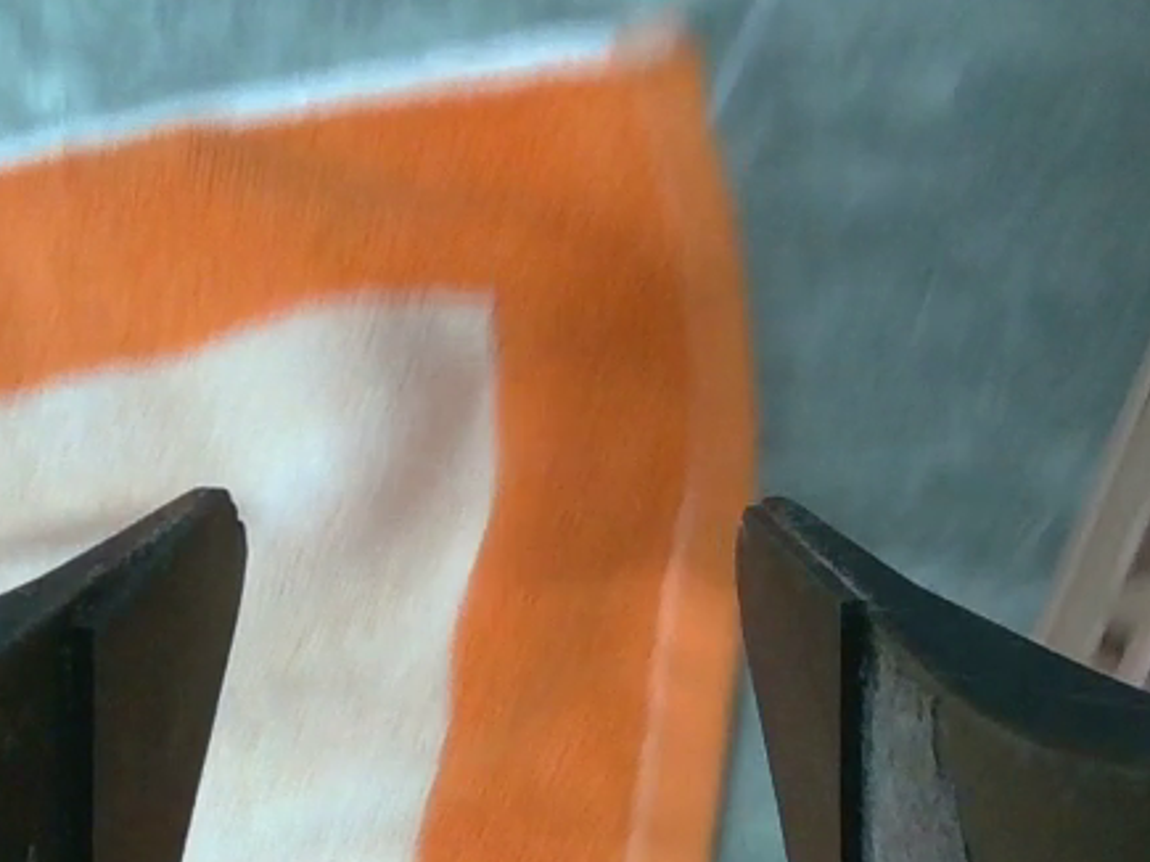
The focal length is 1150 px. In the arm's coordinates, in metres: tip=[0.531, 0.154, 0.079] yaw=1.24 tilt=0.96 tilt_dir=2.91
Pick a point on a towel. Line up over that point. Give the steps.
Towel: pixel (350, 297)
Where the gripper would land: (552, 508)
Error right in the image ≈ -0.039 m
Error up in the image ≈ 0.040 m
Image right, in the arm's axes = (cos(yaw), sin(yaw)) = (cos(1.24), sin(1.24)) = (0.325, 0.946)
Image up, in the arm's axes = (-sin(yaw), cos(yaw)) = (-0.946, 0.325)
Move = error right × image right + error up × image up = -0.039 × (0.325, 0.946) + 0.040 × (-0.946, 0.325) = (-0.051, -0.024) m
Goal = tip + move = (0.531, 0.154) + (-0.051, -0.024) = (0.480, 0.130) m
Distance to move = √((-0.051)² + (-0.024)²) = 0.056 m
Already lined up (within 0.02 m)? 0.056 ≥ 0.02, so no
